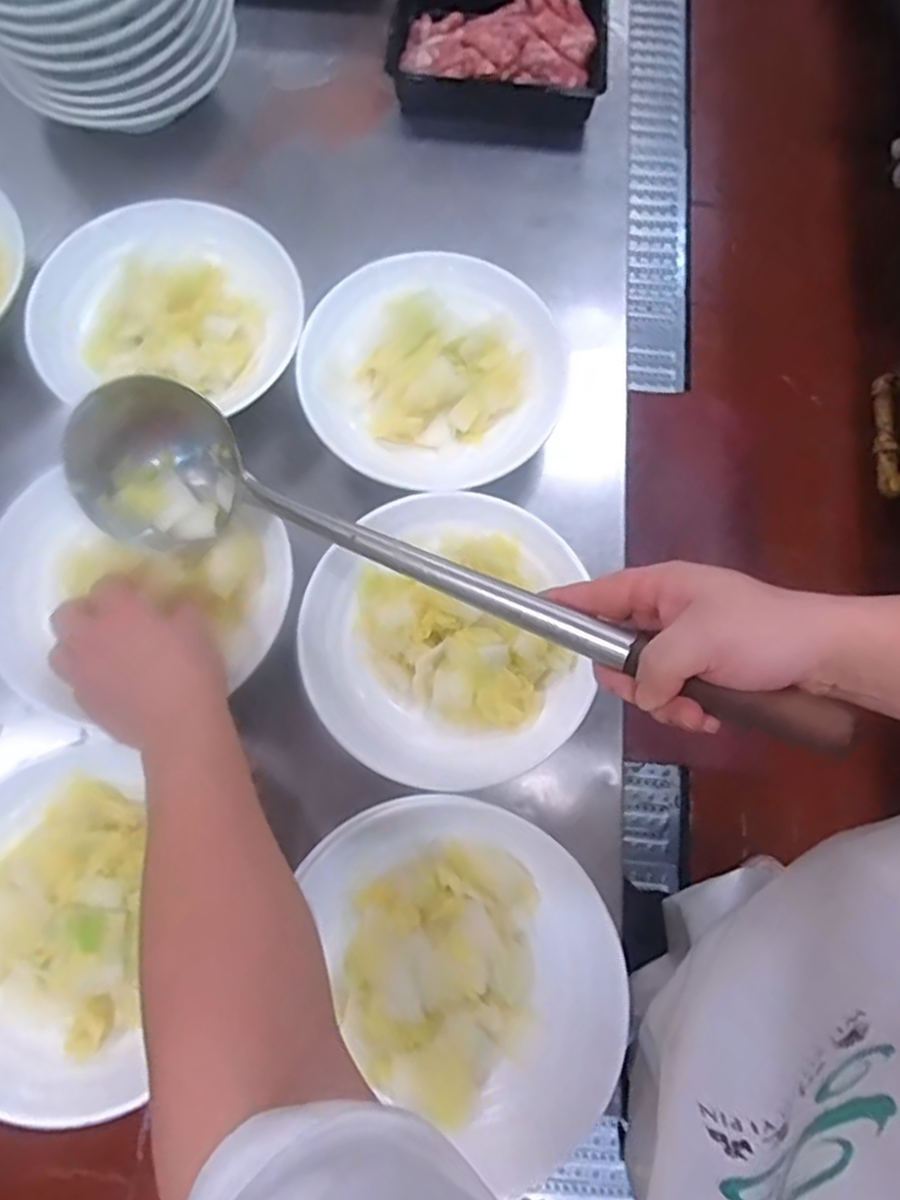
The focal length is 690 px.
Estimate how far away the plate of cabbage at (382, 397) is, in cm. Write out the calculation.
Opposite edges: (295, 371), (568, 371)
True size ≈ 23.5 cm
Size in pixels = 568 − 295 = 273 px
Depth = focal length × true size / size in pixels = 690 × 23.5 / 273 = 59.4 cm
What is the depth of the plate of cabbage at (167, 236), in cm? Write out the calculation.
Opposite edges: (24, 310), (305, 310)
True size ≈ 23.8 cm
Size in pixels = 305 − 24 = 281 px
Depth = focal length × true size / size in pixels = 690 × 23.8 / 281 = 58.4 cm
